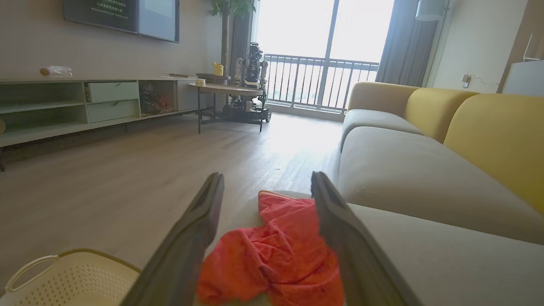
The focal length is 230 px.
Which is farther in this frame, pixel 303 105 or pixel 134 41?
pixel 303 105

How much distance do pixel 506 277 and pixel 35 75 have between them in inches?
92.55

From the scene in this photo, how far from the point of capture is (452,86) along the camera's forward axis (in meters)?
2.254

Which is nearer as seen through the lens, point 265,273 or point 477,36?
point 265,273

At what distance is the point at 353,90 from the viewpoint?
2.830 metres

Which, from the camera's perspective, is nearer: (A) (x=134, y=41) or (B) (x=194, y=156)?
(B) (x=194, y=156)

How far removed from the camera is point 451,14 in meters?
2.637

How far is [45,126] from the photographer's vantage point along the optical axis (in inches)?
56.21

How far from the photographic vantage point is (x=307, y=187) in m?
1.391

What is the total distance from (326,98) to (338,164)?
2.419 m

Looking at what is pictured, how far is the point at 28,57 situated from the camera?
1403 millimetres

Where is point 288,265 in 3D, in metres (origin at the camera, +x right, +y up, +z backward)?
(0.022, -0.147, -0.292)

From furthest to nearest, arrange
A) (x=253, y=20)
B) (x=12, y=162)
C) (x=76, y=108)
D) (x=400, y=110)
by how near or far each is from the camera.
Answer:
(x=253, y=20) > (x=400, y=110) > (x=76, y=108) > (x=12, y=162)

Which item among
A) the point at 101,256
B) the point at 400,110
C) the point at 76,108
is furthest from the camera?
the point at 400,110

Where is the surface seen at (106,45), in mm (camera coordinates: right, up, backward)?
(-1444, 944, -1904)

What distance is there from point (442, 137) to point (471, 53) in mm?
1059

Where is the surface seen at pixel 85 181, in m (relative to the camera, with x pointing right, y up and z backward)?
(-1.029, -0.155, -1.187)

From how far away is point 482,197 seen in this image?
25.75 inches

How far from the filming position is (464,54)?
2.133 metres

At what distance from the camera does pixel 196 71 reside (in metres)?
3.152

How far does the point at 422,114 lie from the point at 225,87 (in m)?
1.857

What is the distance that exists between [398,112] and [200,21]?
277.3 cm

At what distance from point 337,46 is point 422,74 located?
1.337 meters
